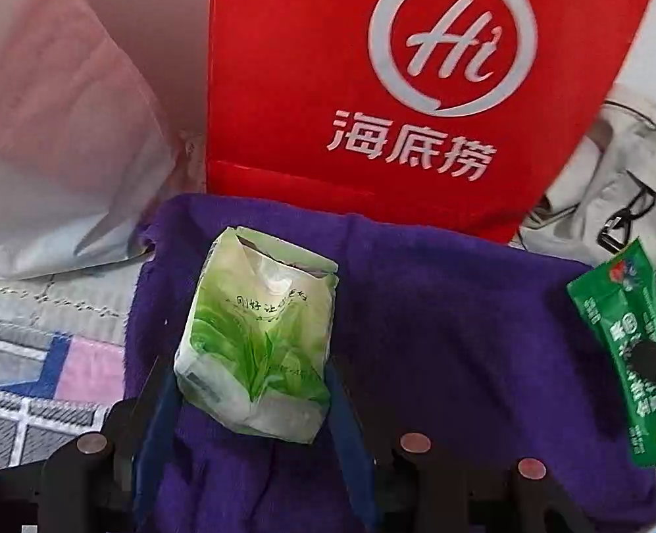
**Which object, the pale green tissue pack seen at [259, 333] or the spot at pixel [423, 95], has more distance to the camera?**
The spot at pixel [423, 95]

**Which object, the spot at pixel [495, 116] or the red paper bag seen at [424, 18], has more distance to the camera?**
The spot at pixel [495, 116]

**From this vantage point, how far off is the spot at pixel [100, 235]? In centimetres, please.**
Approx. 19.5 centimetres

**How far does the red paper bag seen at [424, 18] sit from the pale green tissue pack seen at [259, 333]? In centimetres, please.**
Approx. 13.9 centimetres

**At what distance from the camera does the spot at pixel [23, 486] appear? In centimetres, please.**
Approx. 5.7 centimetres

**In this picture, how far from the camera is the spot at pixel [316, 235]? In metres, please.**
Approx. 0.219 metres

